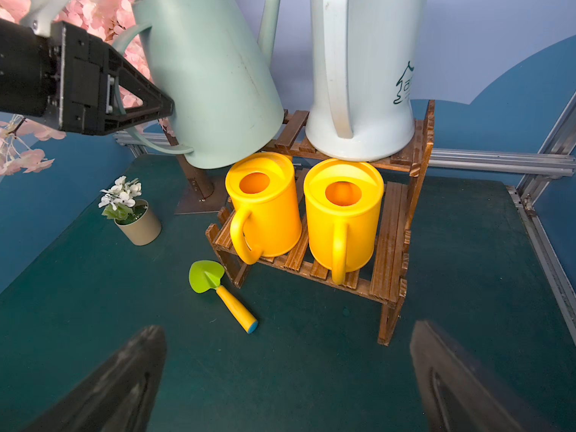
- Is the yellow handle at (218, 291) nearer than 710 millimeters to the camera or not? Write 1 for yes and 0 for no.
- 1
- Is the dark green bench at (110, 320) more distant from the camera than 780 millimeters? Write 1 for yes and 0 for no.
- 0
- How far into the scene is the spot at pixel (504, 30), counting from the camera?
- 455 millimeters
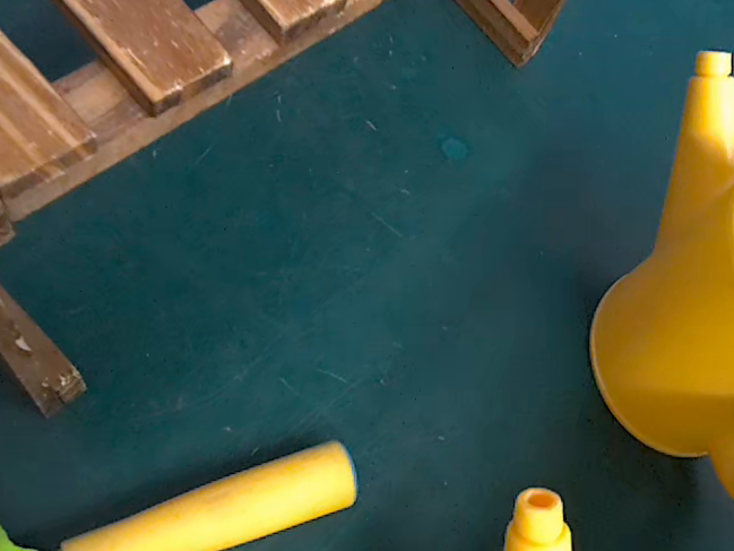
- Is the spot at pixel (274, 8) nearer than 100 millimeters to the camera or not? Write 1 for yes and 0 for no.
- 0
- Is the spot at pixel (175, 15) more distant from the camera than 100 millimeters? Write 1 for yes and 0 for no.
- 1
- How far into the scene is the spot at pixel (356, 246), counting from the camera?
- 349 millimeters
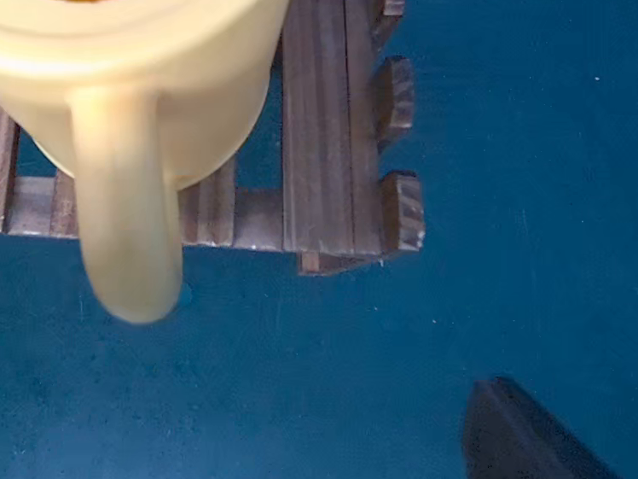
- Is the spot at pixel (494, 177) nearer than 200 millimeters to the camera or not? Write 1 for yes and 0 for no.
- 0
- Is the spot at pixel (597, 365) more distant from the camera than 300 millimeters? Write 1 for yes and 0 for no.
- 1
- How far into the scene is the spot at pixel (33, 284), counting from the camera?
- 324 millimeters
